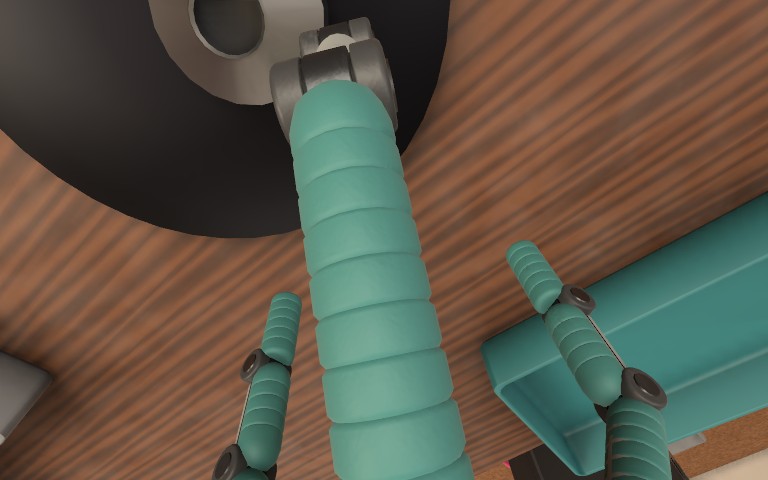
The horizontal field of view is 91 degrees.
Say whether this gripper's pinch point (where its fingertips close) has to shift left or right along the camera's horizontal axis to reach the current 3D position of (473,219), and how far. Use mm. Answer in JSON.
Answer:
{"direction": "right", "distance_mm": 65}

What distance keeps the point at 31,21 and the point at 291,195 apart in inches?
5.62

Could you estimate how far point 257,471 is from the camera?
0.429 ft

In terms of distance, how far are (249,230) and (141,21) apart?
4.87 inches

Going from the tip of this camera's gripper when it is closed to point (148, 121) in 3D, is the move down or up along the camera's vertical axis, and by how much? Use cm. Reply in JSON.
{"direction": "up", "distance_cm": 5.5}

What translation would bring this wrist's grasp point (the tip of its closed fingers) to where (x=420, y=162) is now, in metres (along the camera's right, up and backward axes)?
(0.023, 0.043, -0.078)

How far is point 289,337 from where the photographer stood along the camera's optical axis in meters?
0.174

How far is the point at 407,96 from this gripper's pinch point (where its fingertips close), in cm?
7.9

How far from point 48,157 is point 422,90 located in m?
0.217

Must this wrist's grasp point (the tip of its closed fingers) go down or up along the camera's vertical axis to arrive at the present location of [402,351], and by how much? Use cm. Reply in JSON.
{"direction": "down", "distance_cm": 2.2}

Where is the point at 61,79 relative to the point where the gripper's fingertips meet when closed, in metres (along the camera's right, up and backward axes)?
(-0.164, 0.072, -0.014)

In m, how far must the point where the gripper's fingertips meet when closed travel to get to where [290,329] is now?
0.069

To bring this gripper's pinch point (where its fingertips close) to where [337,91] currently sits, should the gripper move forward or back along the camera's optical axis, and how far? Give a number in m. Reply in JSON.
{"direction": "back", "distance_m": 0.124}

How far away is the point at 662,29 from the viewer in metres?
0.220

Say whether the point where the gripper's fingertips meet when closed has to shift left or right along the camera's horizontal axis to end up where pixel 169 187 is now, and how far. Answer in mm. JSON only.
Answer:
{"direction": "left", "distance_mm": 129}

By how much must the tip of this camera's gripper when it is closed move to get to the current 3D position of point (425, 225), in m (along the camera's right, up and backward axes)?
(0.029, 0.002, -0.105)

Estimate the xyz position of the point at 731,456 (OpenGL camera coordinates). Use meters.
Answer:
(1.907, -1.188, -2.067)

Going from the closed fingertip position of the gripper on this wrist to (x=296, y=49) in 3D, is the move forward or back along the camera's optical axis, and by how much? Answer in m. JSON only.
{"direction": "back", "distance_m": 0.019}

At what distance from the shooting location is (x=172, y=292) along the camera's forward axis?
0.982 feet

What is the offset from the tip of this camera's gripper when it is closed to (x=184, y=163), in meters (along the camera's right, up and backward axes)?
(-0.116, 0.035, -0.041)
